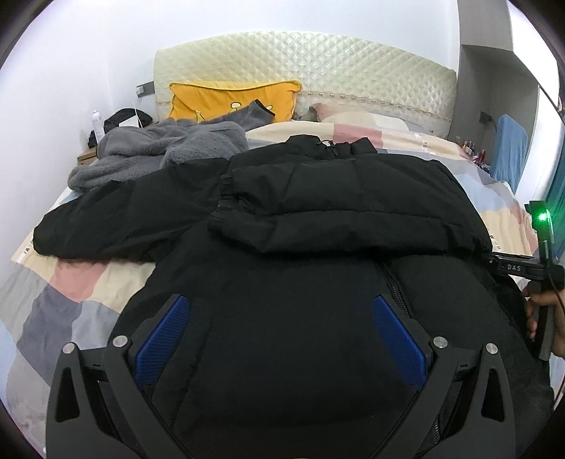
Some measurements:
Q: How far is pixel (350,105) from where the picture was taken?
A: Depth: 921 mm.
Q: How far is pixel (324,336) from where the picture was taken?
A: Depth: 146 mm.
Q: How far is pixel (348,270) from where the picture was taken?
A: Depth: 206 mm.
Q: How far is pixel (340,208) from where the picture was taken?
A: Depth: 241 mm.
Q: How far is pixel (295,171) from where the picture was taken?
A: Depth: 284 mm.
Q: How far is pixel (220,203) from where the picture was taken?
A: Depth: 275 mm.
